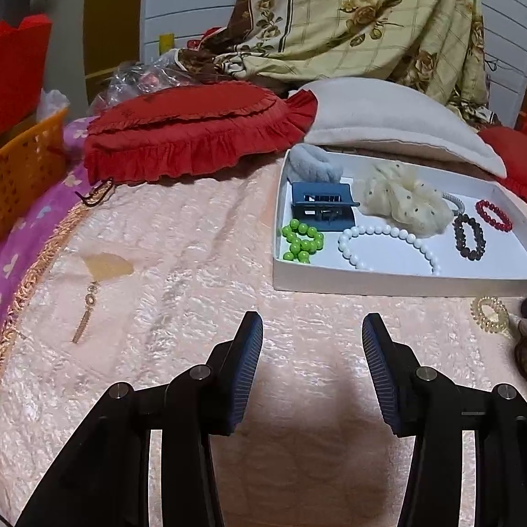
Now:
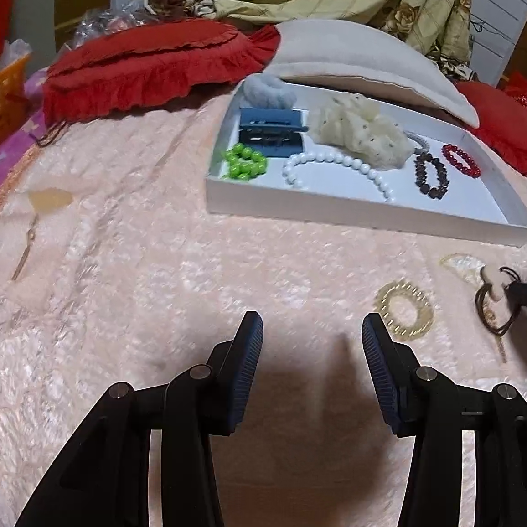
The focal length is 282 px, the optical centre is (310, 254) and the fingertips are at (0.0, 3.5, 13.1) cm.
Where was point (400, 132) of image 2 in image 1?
[439, 199]
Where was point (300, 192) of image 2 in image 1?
[361, 272]
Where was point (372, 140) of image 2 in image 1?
[416, 211]
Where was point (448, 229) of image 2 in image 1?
[489, 292]
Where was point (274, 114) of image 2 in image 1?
[323, 188]
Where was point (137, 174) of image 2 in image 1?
[197, 247]
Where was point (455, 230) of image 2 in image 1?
[496, 291]
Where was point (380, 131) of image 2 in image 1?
[422, 199]
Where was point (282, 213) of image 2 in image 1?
[343, 289]
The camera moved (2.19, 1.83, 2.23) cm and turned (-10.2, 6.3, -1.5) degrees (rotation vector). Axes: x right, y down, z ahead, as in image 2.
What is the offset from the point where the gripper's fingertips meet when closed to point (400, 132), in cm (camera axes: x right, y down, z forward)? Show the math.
In image 1: (439, 199)
Lens distortion: too large to triangulate
Estimated depth ≈ 27.7 cm
Right of the camera ≈ 9.8 cm
Down from the camera ≈ -13.4 cm
Offset = (right, down, depth) - fingertips = (9.8, -13.4, 27.7) - (0.0, 3.5, 13.1) = (9.8, -16.9, 14.6) cm
Between the fingers? no
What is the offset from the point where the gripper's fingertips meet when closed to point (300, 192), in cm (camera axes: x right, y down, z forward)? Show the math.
In image 1: (361, 272)
Lens distortion: small
Without the rotation = (361, 272) rotated by (10.2, -6.3, 1.5) degrees = (330, 223)
Parallax in y = 223 - 192 = 31 px
Pixels from centre = 223 - 254 = -31 px
Depth = (focal length × move down - pixels from centre × move ahead) / parallax = (282 × 1.83 - (-31) × 2.23) / 31 = (516.06 - (-69.13)) / 31 = 585.19 / 31 = 18.9 cm
Right of the camera = (x - centre x) × depth / focal length = (300 - 310) × 18.9 / 282 = -0.7 cm
Down from the camera = (y - centre y) × depth / focal length = (192 - 254) × 18.9 / 282 = -4.2 cm
Offset = (right, down, depth) - fingertips = (-0.7, -4.2, 18.9) - (0.0, 3.5, 13.1) = (-0.7, -7.7, 5.8) cm
Between the fingers? no
